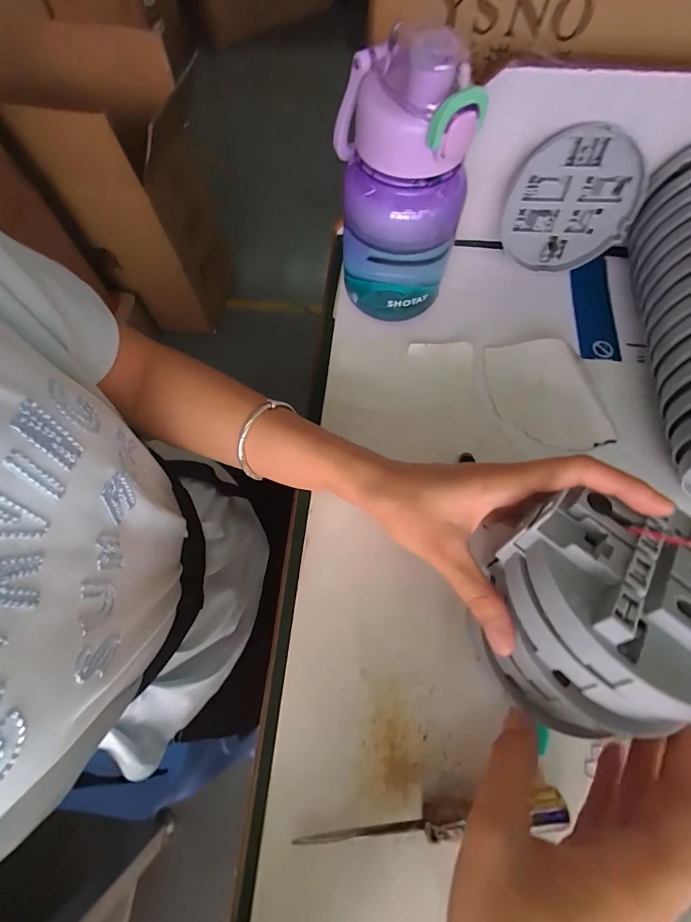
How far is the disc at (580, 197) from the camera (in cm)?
32.6
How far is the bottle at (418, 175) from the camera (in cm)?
27.8
